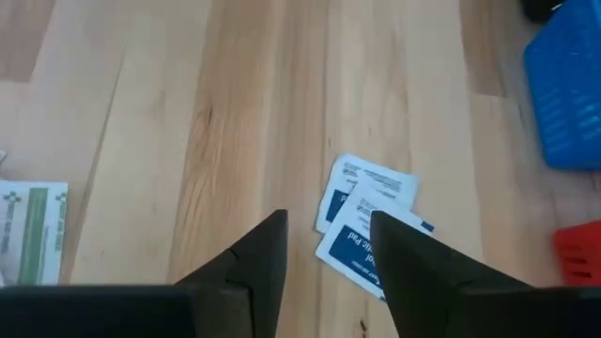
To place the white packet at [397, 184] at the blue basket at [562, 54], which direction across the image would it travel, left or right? Right.
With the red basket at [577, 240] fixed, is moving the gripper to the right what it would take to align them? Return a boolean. True
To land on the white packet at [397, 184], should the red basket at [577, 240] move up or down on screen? Up.
